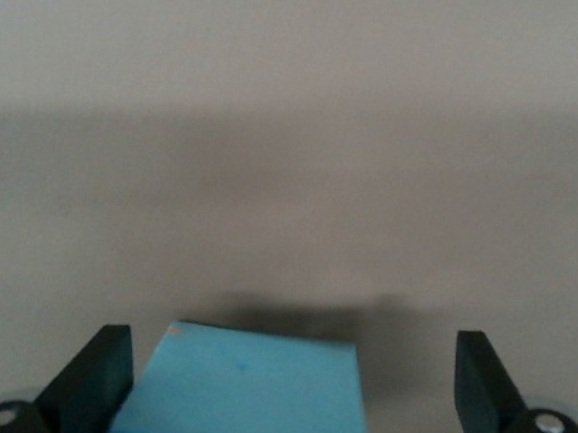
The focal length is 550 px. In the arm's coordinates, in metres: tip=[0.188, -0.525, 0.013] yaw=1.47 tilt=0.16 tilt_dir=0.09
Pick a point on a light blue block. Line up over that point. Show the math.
Light blue block: pixel (229, 406)
Going straight down, the gripper lands at: (295, 357)
Gap right in the picture ≈ -0.016 m
Gap up in the picture ≈ 0.006 m (as if seen from straight overhead; perspective puts the point's pixel below the landing spot)
Picture right, in the arm's axes = (cos(yaw), sin(yaw)) = (cos(1.47), sin(1.47)) = (0.101, 0.995)
Picture up, in the arm's axes = (-sin(yaw), cos(yaw)) = (-0.995, 0.101)
Move = gap right × picture right + gap up × picture up = -0.016 × (0.101, 0.995) + 0.006 × (-0.995, 0.101) = (-0.008, -0.015) m
New position = tip + move = (0.188, -0.525) + (-0.008, -0.015) = (0.180, -0.540) m
Distance to move = √((-0.008)² + (-0.015)²) = 0.017 m
Lined up to begin with (within 0.02 m)? 0.017 < 0.02, so yes
